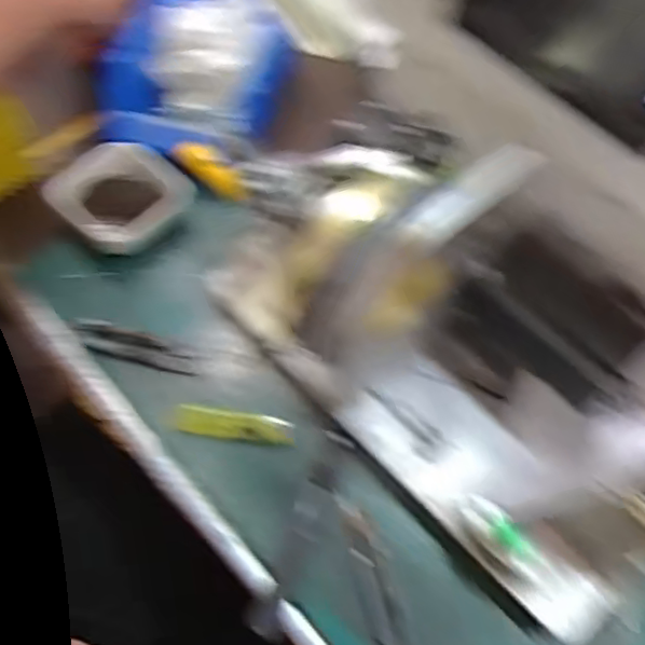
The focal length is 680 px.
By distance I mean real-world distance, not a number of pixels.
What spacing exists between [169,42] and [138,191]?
137 mm

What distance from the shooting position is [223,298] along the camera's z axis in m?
0.512

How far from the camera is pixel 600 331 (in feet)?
1.367

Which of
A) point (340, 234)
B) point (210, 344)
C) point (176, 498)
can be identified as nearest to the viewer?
point (340, 234)

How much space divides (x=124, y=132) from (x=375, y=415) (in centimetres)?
31.5

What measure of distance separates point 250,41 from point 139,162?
14.1 centimetres

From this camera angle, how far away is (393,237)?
0.327 metres

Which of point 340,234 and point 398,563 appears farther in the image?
point 398,563

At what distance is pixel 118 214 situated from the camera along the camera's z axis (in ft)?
1.809

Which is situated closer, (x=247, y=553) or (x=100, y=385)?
(x=247, y=553)

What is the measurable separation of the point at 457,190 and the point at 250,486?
26.4cm

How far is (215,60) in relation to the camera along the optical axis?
0.580m

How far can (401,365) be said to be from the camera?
0.498 m

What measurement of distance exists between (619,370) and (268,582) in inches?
10.19

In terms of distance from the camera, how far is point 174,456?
0.483m

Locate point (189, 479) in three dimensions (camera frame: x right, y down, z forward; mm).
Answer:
(-93, 110, 475)

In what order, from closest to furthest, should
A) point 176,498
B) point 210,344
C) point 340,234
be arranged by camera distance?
point 340,234, point 176,498, point 210,344

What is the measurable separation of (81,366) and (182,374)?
7.4cm

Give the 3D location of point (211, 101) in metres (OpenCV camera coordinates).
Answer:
(-0.096, -0.192, 0.592)

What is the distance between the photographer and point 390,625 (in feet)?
1.420

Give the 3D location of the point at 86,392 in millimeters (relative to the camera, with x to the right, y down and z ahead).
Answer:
(-172, 51, 497)

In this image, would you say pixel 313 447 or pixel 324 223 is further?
pixel 313 447

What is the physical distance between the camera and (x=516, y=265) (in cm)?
41.7
